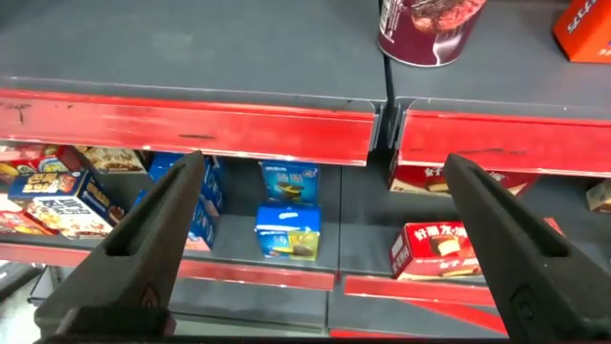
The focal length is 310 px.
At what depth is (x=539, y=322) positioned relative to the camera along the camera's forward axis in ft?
0.242

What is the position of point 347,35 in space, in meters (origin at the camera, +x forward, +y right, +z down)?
(0.254, 0.036, -0.111)

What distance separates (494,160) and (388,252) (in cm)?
38.6

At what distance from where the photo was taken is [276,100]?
0.220 meters

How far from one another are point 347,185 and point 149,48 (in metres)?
0.471

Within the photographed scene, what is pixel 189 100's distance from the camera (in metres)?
0.225

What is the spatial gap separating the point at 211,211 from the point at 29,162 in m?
0.380

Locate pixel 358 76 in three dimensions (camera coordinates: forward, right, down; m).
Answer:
(0.228, 0.040, -0.069)

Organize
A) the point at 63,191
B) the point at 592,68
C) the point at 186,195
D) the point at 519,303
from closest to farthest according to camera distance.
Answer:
1. the point at 519,303
2. the point at 186,195
3. the point at 592,68
4. the point at 63,191

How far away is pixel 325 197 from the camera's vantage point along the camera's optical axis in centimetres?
63.5

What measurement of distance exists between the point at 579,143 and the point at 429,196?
0.431 m

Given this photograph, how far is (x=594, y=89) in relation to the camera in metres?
0.212

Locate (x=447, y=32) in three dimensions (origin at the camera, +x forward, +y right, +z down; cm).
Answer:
(20.8, 9.6, -9.3)

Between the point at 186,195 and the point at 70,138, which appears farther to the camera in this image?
the point at 70,138

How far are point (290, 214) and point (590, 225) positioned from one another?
58.5cm

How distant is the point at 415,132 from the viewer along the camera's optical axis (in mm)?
218

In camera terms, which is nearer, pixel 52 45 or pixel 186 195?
pixel 186 195

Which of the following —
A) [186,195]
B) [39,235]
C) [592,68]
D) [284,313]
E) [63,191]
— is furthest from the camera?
[284,313]

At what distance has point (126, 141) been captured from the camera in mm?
243

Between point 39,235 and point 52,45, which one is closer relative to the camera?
point 52,45

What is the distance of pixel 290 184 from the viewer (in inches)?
22.44

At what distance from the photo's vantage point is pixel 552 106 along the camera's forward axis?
20.4 cm

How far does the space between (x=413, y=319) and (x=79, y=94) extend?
75.7 cm
